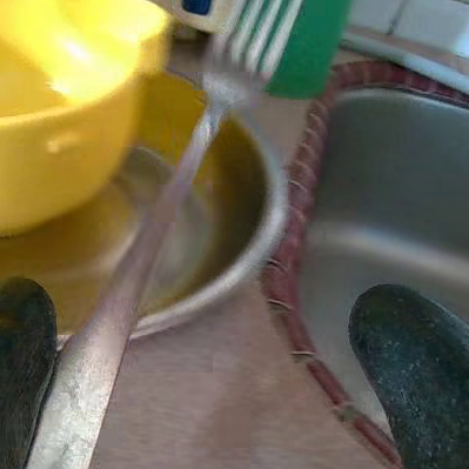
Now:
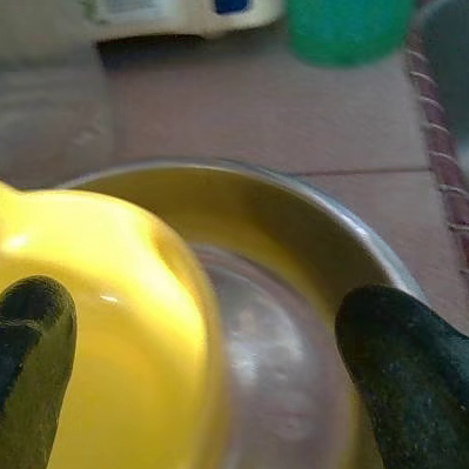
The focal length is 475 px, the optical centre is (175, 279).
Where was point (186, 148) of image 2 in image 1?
hidden
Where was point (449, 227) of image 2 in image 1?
[285, 210]
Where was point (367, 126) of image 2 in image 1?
[260, 132]
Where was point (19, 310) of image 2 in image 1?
on the gripper
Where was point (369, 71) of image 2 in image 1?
[281, 102]
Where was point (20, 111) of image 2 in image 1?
out of view
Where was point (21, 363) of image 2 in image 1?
on the gripper
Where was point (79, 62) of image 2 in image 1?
out of view
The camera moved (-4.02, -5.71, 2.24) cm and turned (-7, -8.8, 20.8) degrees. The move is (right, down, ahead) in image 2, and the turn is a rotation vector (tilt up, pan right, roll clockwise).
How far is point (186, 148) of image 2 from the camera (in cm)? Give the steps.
In image 1: hidden, so can't triangulate
Depth: about 22.6 cm
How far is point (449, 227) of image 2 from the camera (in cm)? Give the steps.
In image 1: (285, 210)
Lens distortion: small
Without the rotation = (285, 210) rotated by (7, 8.8, -20.8) degrees = (323, 94)
Parallax in y = 94 - 227 = -133 px
Pixels from centre = 94 - 279 = -185 px
Depth = (focal length * move down - pixels from centre * move ahead) / parallax = (475 * (-5.71) - (-185) * 2.24) / (-133) = (-2712.25 - (-414.4)) / (-133) = -2297.85 / (-133) = 17.3 cm
